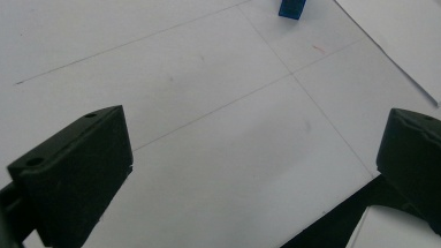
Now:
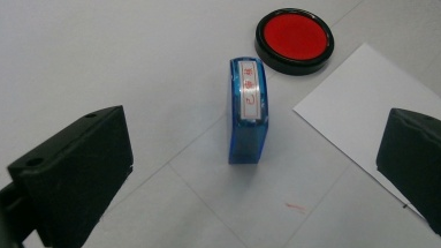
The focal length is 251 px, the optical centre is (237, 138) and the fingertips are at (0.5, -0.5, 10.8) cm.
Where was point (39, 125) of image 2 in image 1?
out of view
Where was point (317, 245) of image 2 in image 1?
[329, 71]
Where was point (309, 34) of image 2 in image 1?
out of view
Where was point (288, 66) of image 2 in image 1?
out of view
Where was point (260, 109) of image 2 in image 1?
out of view
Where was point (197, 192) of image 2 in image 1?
[253, 24]
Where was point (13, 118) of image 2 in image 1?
out of view
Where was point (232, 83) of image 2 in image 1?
out of view
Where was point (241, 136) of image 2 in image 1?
out of view
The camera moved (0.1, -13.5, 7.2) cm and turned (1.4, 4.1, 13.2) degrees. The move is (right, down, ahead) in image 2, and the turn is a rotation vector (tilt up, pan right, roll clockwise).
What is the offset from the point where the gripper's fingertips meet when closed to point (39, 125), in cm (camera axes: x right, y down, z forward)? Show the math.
Match in image 1: out of view, so can't triangulate
Depth ≈ 17.8 cm
Right of the camera ≈ -14.2 cm
Down from the camera ≈ -1.0 cm
From the fingertips = (right, down, depth) − fingertips = (-14.2, -1.0, 17.8) − (0.5, -0.5, 10.8) = (-14.7, -0.5, 7.0) cm
If I closed now, would that point be between the fingertips? no
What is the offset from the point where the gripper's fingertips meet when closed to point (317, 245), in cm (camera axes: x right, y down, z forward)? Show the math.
Match in image 1: (329, 71)
Lens distortion: small
Corrected for the turn = (329, 71) rotated by (-1.4, -4.1, -13.2) degrees = (292, 62)
Shift in y = 62 − 245 = -183 px
Pixels from centre = 62 − 138 = -76 px
Depth = (focal length × move down − pixels from centre × move ahead) ÷ shift = (251 × (-13.5) − (-76) × 7.2) ÷ (-183) = (-3388.5 − (-547.2)) ÷ (-183) = -2841.3 ÷ (-183) = 15.5 cm
Right of the camera = (x − centre x) × depth ÷ focal length = (317 − 237) × 15.5 ÷ 251 = 4.9 cm
Down from the camera = (y − centre y) × depth ÷ focal length = (245 − 138) × 15.5 ÷ 251 = 6.6 cm
From the fingertips = (right, down, depth) − fingertips = (4.9, 6.6, 15.5) − (0.5, -0.5, 10.8) = (4.4, 7.1, 4.7) cm
If I closed now, would that point be between the fingertips? no
